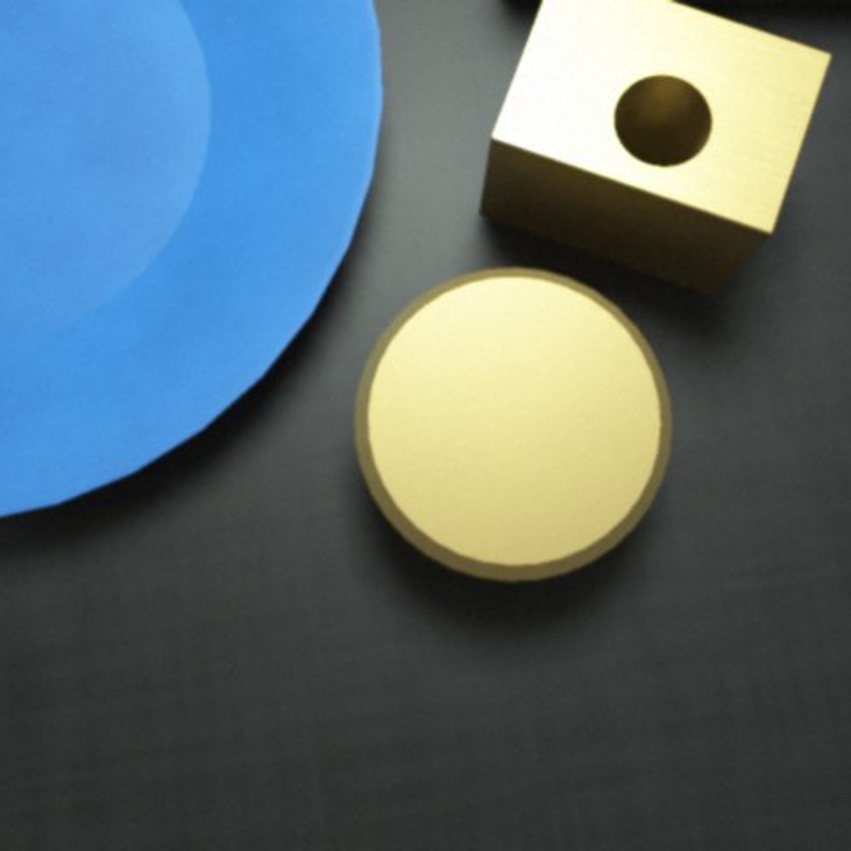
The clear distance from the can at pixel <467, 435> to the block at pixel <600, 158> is 0.8 inches.
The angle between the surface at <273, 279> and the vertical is 66 deg.
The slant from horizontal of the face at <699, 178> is 0 deg.
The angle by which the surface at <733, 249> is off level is 90 deg.
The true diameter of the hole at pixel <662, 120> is 1.0 inches.
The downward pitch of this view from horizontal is 81 deg.
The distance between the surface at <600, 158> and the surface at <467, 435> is 3.1 inches.
